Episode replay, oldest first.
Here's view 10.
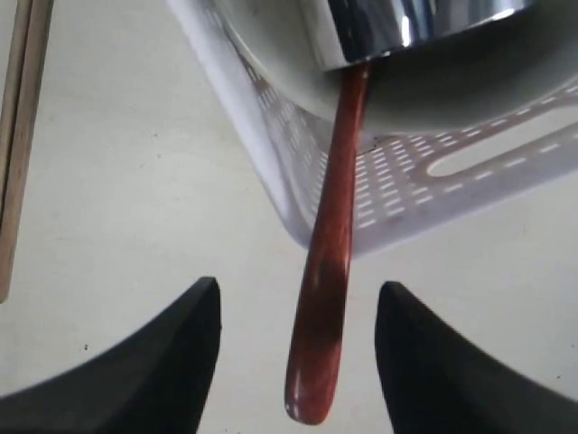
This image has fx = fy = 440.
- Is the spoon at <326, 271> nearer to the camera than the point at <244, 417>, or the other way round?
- The spoon at <326, 271>
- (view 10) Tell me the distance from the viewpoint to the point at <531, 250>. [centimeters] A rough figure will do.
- 22 cm
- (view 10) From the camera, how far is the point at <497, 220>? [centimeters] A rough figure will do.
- 22 cm
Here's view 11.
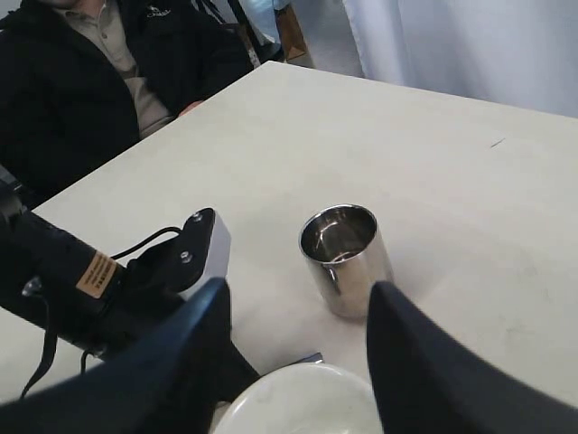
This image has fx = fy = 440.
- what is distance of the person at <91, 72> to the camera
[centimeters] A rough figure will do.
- 101 cm
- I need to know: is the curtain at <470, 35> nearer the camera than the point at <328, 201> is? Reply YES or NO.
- NO
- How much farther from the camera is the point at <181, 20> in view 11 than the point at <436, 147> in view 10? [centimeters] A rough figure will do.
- 94 cm
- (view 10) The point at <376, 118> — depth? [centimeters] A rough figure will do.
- 14 cm
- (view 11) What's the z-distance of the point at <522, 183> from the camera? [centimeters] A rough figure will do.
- 44 cm
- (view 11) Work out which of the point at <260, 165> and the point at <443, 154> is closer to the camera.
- The point at <443, 154>
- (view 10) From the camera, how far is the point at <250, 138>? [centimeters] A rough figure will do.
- 13 cm
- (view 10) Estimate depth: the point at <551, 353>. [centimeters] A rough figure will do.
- 24 cm
